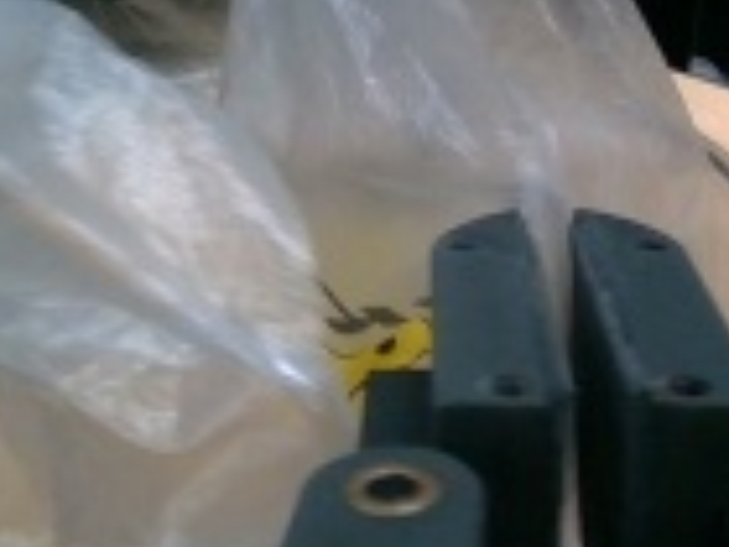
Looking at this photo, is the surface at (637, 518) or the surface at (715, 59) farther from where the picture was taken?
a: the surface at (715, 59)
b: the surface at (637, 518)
a
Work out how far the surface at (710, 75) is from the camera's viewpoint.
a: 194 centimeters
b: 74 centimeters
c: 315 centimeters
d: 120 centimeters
a
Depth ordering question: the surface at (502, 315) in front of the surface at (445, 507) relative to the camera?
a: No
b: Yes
a
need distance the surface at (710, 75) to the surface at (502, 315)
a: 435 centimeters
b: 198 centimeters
b
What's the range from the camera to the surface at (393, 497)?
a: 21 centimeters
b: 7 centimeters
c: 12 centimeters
b
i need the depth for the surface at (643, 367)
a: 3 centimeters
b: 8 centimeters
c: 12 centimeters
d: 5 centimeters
b
